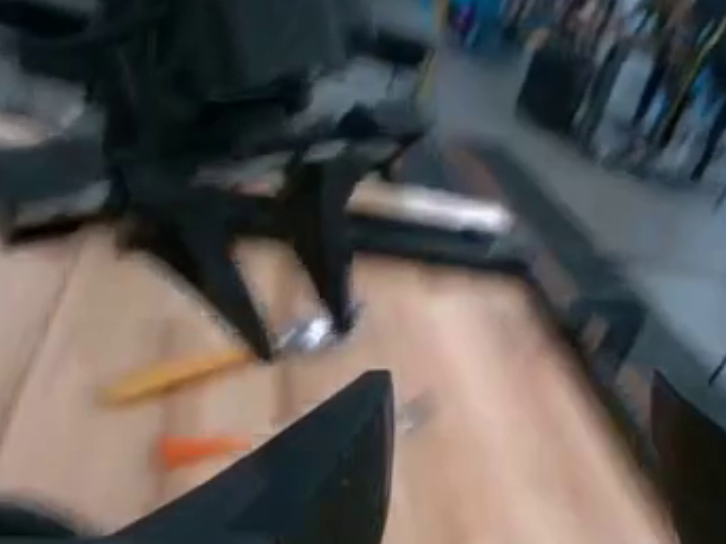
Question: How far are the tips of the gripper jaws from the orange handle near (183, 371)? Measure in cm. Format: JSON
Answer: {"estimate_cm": 36.1}

